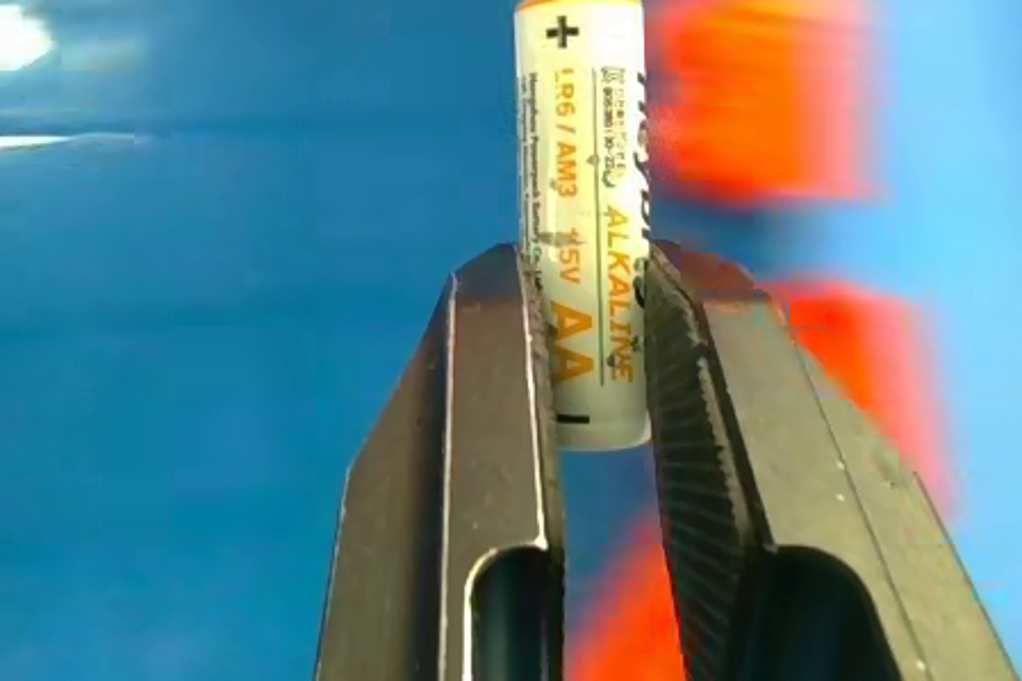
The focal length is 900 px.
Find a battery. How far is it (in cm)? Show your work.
Position in the image: (579, 219)
Endpoints: (519, 220), (648, 217)
Apparent size = √((648 - 519)² + (220 - 217)²) = 129 px
Real size ≈ 1.3 cm
Depth = focal length · real size / apparent size = 900 · 1.3 / 129 = 9.1 cm
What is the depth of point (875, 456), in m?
0.06
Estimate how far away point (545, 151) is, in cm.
9.2
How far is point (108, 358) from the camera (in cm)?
12.4
